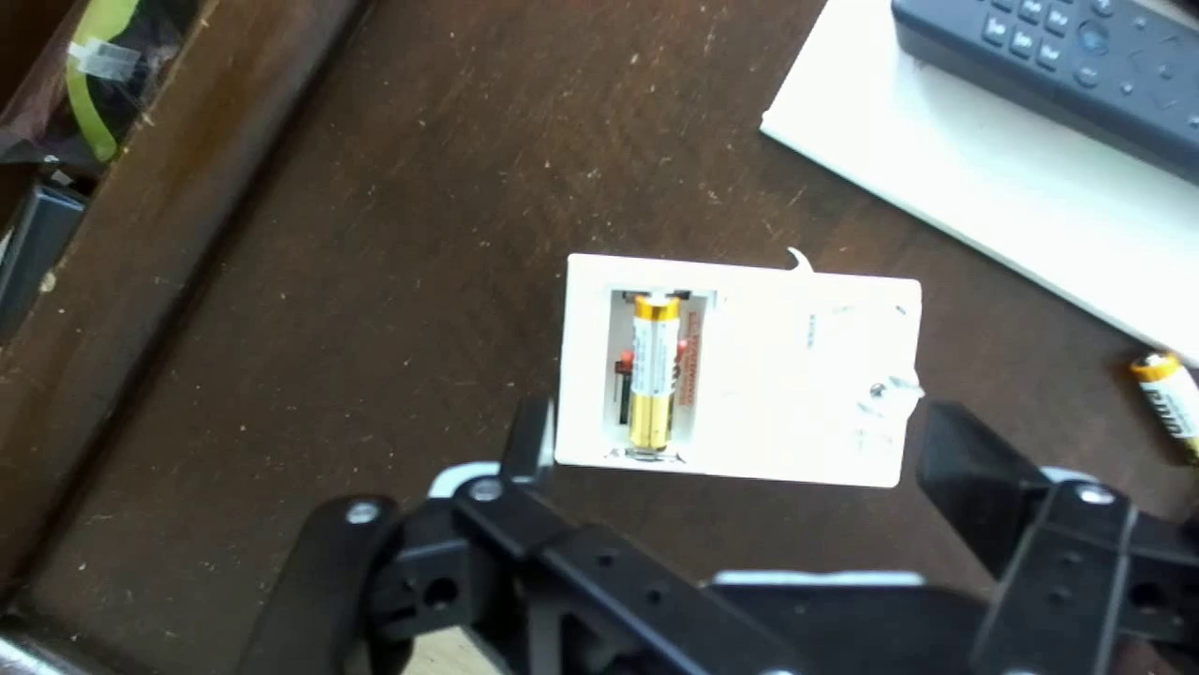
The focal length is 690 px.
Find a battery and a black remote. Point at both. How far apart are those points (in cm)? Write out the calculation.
Battery: at (656, 307), depth ≈ 21.7 cm
Black remote: at (1088, 59), depth ≈ 22.1 cm
Difference in the image plane ≈ 16.1 cm
Depth difference = 22.1 − 21.7 = 0.4 cm
Total distance = √(difference in the image plane² + depth difference²) = √(16.1² + 0.4²) = 16.1 cm
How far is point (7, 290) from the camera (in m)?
0.32
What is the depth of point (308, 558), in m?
0.10
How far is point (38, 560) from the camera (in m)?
0.26
